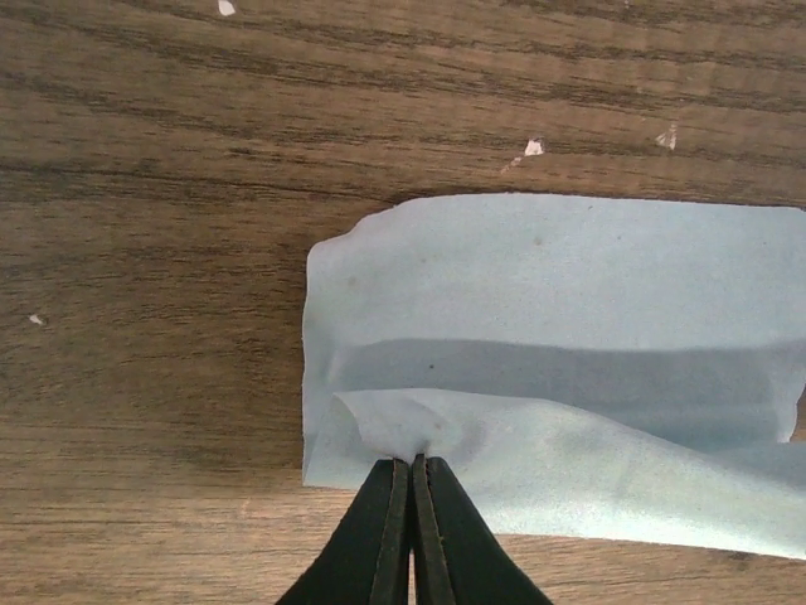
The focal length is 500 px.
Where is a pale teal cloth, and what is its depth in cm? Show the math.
Location: (554, 340)
Endpoints: (548, 535), (567, 196)
Size in pixels = √((567 − 548)² + (535 − 196)²) = 340 px
Physical size ≈ 8.0 cm
Distance = focal length × physical size / size in pixels = 500 × 8.0 / 340 = 11.8 cm
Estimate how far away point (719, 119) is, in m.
0.116
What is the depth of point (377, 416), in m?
0.107
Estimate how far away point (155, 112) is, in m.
0.096
